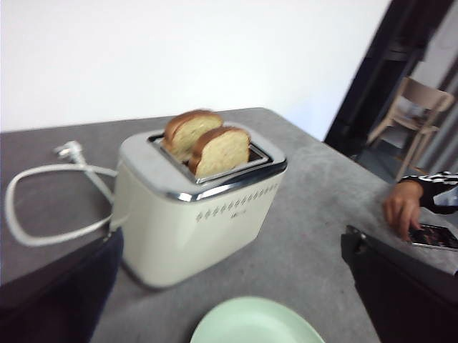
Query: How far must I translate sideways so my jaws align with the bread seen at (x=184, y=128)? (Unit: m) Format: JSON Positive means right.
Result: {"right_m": -0.069}
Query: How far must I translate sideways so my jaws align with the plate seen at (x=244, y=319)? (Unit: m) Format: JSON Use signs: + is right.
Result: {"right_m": 0.014}
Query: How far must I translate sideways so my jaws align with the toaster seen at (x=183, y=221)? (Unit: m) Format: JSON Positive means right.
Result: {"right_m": -0.063}
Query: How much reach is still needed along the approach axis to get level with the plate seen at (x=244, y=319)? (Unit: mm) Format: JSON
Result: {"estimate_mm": 245}
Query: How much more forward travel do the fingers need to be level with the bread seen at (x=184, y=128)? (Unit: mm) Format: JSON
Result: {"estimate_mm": 332}
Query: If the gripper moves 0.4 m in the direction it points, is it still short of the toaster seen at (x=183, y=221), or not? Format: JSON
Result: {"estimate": false}
